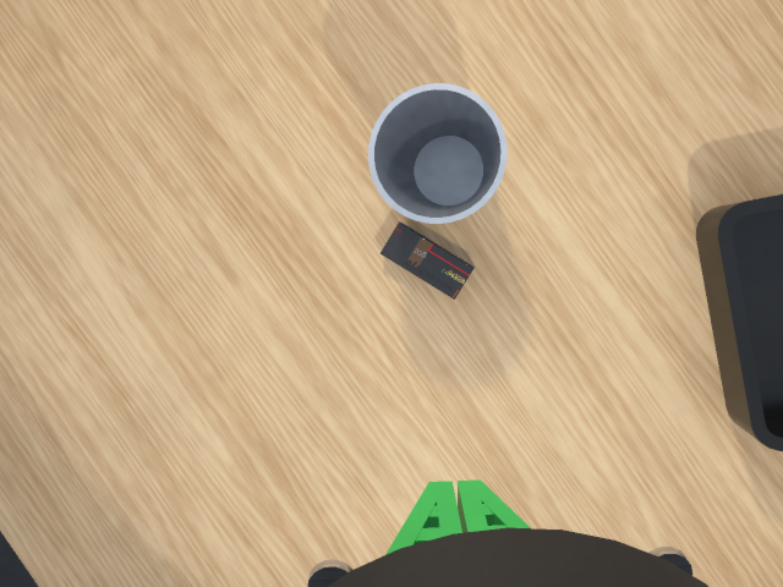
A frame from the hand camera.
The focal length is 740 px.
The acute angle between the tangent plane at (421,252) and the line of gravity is 90°.
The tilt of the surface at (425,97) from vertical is 8°.
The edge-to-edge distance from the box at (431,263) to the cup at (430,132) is 0.6 inches.
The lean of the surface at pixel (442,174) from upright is 90°.
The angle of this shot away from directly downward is 9°.
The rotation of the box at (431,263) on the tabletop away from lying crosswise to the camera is 31°.
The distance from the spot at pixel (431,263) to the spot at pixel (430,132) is 3.0 inches.
